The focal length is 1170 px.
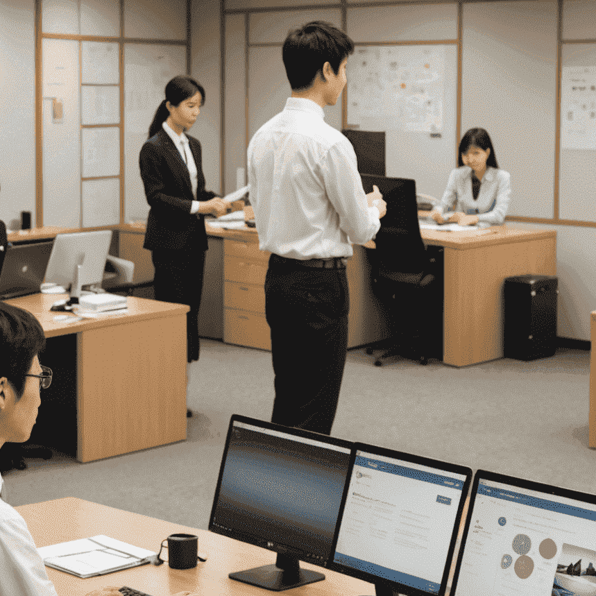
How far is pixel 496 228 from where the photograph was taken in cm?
869

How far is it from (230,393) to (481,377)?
5.79 feet

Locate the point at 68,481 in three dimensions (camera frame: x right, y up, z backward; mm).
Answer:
(-1113, -888, -5721)

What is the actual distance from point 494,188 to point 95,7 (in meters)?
3.82

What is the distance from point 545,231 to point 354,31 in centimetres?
250

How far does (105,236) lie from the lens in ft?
21.5

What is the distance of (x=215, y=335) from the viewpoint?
9234 mm

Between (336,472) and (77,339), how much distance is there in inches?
139

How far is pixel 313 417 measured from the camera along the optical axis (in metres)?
3.94

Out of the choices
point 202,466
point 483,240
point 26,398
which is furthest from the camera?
point 483,240

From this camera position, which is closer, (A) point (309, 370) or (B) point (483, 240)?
(A) point (309, 370)

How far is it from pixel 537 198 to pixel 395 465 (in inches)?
272

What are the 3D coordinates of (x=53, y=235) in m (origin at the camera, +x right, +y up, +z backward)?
(-1.92, 0.49, -9.27)

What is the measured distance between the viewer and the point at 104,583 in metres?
2.64

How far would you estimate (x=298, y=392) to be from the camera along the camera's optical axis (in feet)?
13.0

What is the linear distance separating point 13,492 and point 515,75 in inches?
207

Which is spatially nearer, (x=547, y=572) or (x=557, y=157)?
(x=547, y=572)

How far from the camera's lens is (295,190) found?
12.6 feet

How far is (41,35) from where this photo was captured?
9.61 meters

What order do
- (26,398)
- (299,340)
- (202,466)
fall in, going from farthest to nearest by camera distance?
(202,466) > (299,340) > (26,398)

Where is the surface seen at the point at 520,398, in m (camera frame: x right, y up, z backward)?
(1.40, -0.63, -7.36)

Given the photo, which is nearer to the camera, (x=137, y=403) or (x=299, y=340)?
(x=299, y=340)

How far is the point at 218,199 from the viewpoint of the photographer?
22.5 ft
